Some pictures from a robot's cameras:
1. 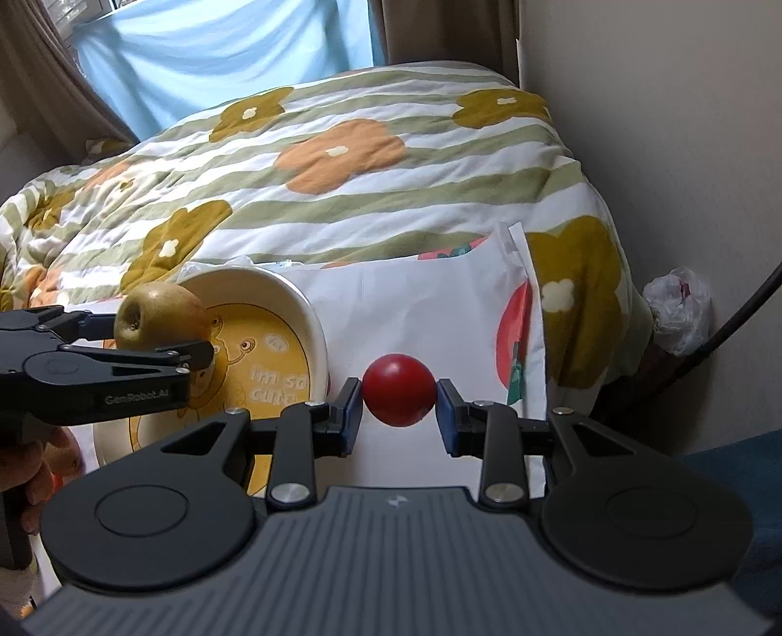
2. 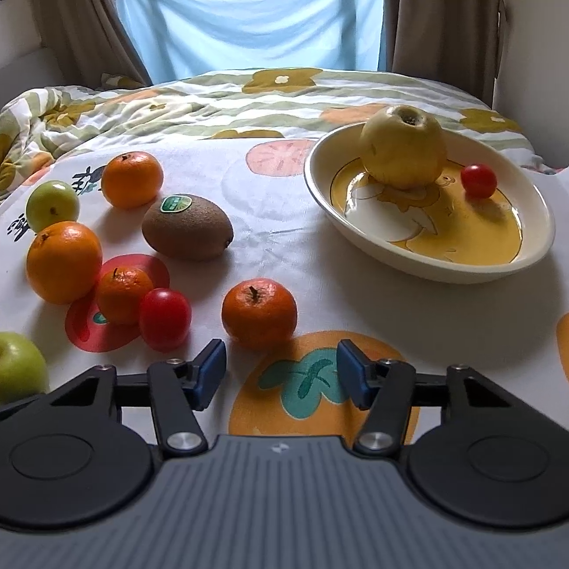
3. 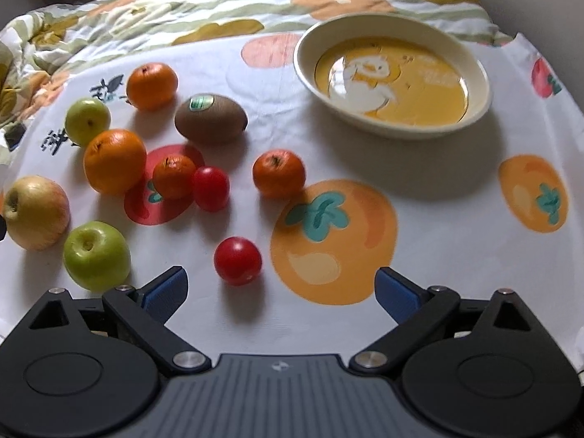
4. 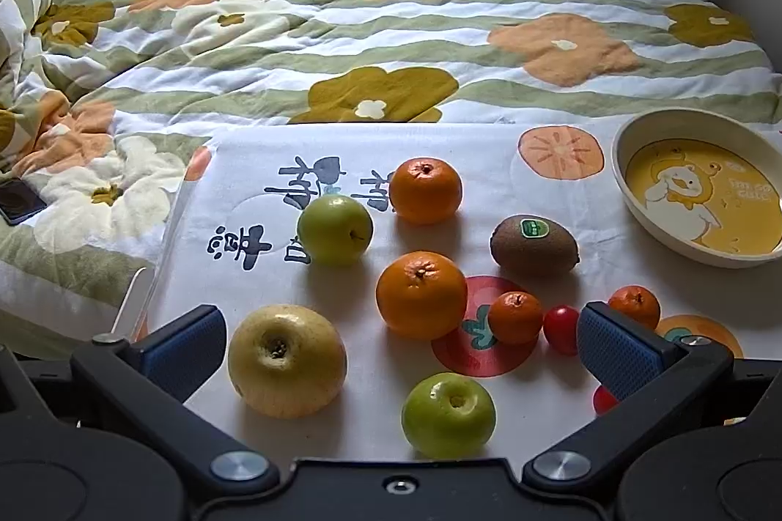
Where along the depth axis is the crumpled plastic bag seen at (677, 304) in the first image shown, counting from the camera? I'd estimate 49.6 cm.
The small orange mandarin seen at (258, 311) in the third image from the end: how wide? Something like 3.8 cm.
